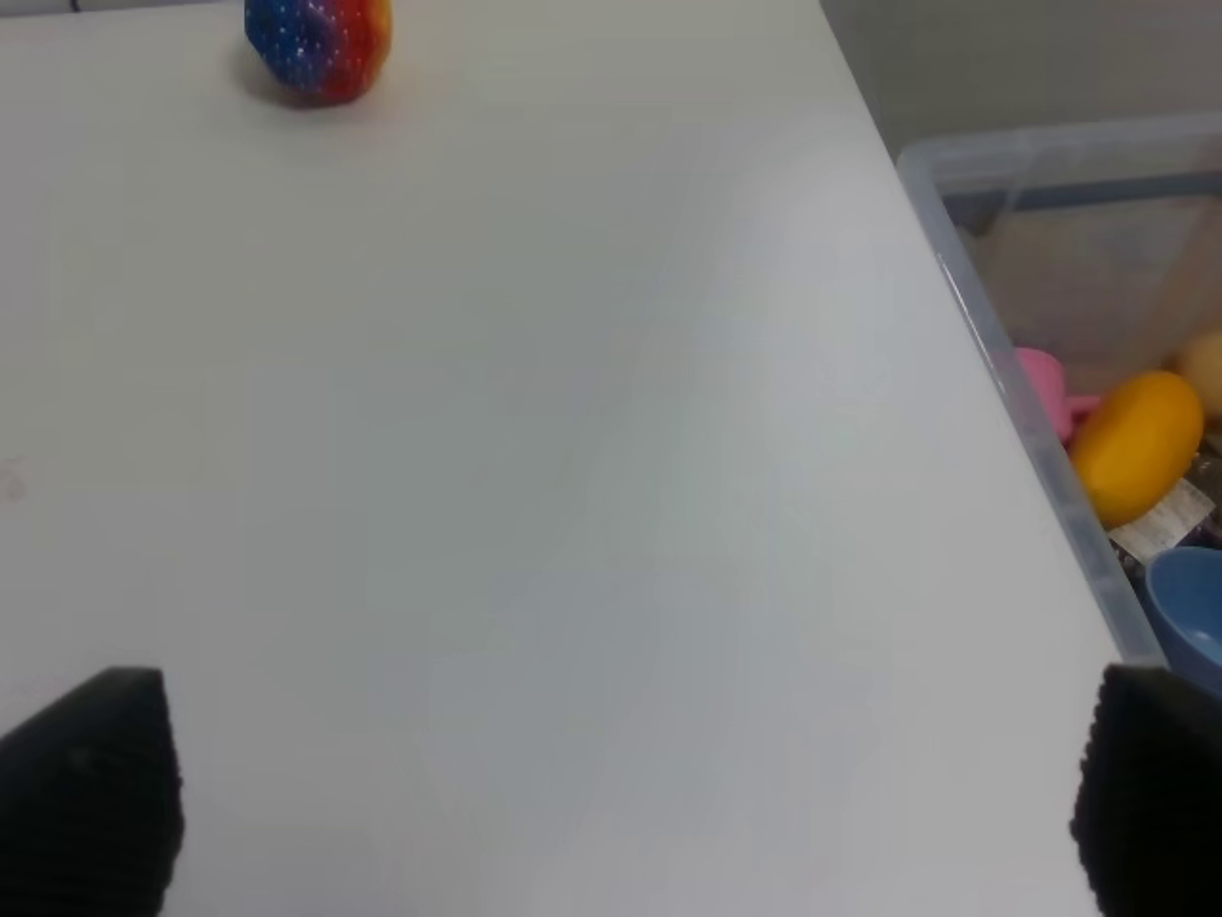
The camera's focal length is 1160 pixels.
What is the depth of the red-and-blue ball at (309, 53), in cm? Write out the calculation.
Actual span ≈ 5.7 cm
Edges: (258, 53), (388, 53)
Span in pixels = 388 − 258 = 130 px
Depth = focal length × actual span ÷ span in pixels = 1160 × 5.7 ÷ 130 = 50.9 cm
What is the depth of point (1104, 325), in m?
0.705
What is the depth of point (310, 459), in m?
0.449
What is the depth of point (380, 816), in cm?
37.0
